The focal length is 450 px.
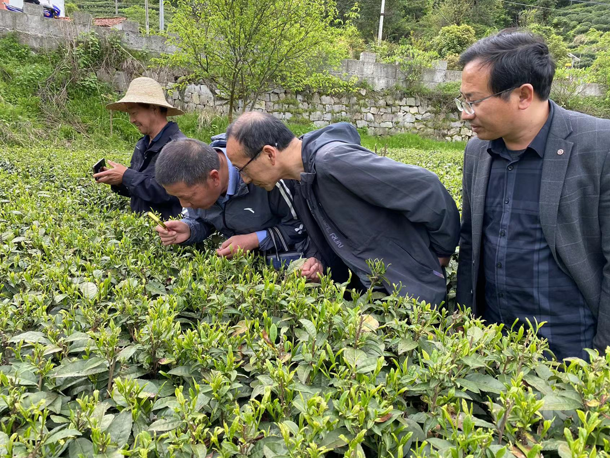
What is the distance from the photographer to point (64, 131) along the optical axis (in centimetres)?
1125

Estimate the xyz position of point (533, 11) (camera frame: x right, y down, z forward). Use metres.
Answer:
(15.36, -14.62, 29.95)

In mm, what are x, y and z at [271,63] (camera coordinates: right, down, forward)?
(-772, -3784, 10164)

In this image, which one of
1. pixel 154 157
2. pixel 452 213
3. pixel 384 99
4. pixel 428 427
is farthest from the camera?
pixel 384 99

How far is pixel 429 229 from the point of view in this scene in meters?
2.21

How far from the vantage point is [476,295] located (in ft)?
7.36

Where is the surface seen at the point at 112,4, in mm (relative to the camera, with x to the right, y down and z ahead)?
(-17581, -20528, 40812)

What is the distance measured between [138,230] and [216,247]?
517 mm

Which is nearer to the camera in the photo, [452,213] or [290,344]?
[290,344]

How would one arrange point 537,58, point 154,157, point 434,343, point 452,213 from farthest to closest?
1. point 154,157
2. point 452,213
3. point 537,58
4. point 434,343

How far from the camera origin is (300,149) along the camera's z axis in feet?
7.68

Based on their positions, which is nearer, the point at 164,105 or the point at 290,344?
the point at 290,344

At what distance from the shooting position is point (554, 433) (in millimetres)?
1088

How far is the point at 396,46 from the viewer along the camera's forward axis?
889 inches

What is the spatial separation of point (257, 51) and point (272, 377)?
33.3ft

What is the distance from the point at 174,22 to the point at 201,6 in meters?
0.77

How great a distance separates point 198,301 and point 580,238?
5.26 ft

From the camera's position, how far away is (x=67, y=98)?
12.1m

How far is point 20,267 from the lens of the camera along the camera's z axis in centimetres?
217

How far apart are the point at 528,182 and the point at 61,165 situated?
4774 mm

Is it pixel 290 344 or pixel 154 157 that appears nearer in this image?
pixel 290 344

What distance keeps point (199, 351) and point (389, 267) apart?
3.44ft

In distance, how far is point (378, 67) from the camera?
16.4 m
